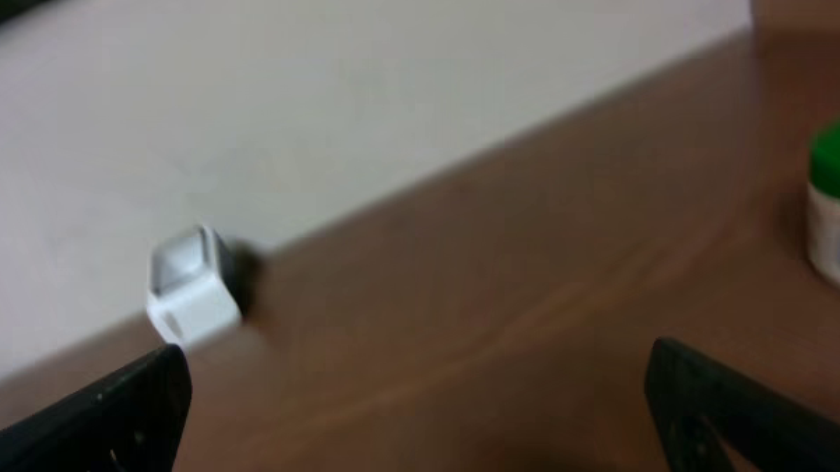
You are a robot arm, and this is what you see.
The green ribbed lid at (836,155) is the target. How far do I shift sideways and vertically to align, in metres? right: 0.187 m, then up: 0.014 m
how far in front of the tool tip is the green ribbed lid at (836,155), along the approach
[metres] 0.122 m
